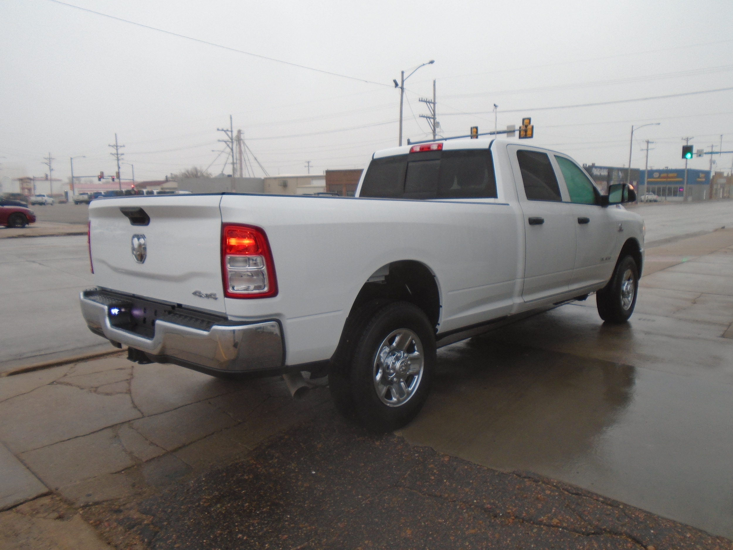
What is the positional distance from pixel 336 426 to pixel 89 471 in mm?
1482

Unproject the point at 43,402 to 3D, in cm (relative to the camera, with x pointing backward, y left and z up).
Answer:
(-405, 240, -95)

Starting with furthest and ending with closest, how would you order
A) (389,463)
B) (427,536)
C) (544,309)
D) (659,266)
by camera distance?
(659,266) > (544,309) > (389,463) > (427,536)

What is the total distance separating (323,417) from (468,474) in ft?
3.84

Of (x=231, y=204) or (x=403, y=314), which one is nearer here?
(x=231, y=204)

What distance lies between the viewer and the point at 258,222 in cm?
260

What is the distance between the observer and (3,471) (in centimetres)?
306

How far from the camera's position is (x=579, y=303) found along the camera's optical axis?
774 cm

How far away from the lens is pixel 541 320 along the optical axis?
6715 millimetres

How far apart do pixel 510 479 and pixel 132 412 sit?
8.67 feet

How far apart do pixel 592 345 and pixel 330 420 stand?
10.2 feet

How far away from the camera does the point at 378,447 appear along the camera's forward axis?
3340mm

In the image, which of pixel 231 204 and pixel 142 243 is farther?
pixel 142 243

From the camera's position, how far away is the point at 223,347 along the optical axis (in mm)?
2600

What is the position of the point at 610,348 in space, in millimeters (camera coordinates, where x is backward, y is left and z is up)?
(-5426, -2427, -731)

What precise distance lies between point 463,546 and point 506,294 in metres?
2.29

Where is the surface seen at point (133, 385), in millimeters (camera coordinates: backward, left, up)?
(-4453, 1906, -902)

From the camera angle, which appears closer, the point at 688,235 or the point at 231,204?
the point at 231,204

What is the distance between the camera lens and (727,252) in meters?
13.9

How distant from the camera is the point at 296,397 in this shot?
315 centimetres

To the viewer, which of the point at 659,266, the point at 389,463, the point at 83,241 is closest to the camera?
the point at 389,463

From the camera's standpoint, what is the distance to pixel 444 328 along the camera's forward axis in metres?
3.82

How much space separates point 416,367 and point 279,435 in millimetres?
997
